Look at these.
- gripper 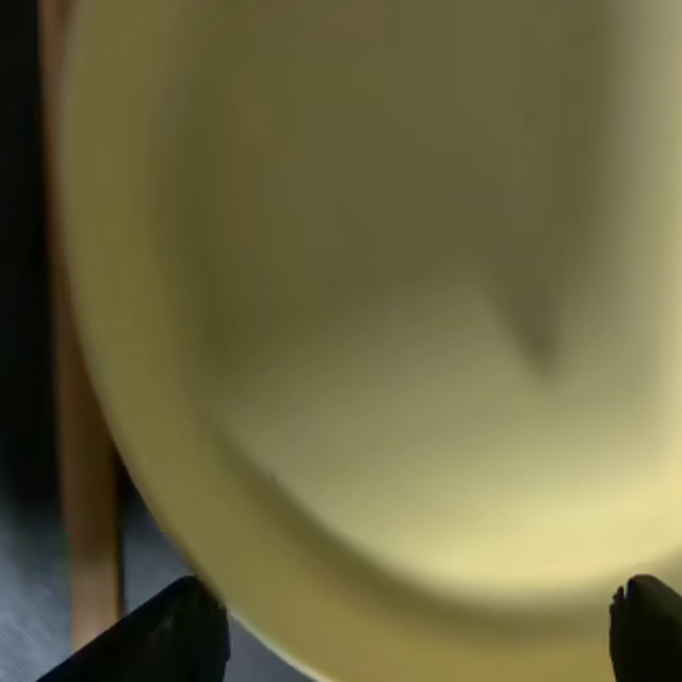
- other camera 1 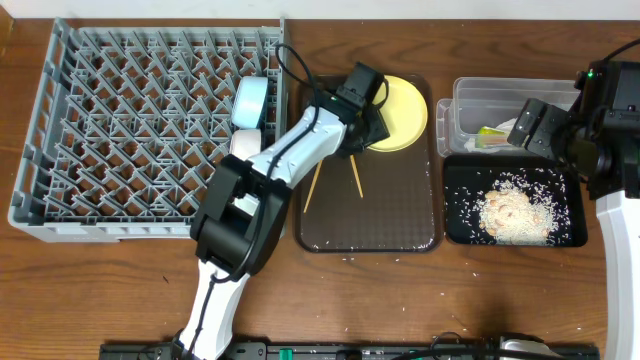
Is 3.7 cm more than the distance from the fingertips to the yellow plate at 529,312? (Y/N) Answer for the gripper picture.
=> N
